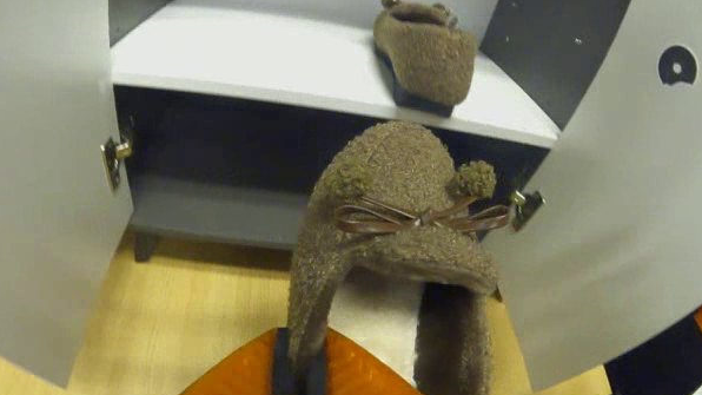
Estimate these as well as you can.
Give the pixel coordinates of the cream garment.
Not in the image
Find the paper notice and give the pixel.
Not in view
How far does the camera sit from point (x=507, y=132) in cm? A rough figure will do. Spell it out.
Thirty-five centimetres
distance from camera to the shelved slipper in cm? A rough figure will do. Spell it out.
Twenty-six centimetres
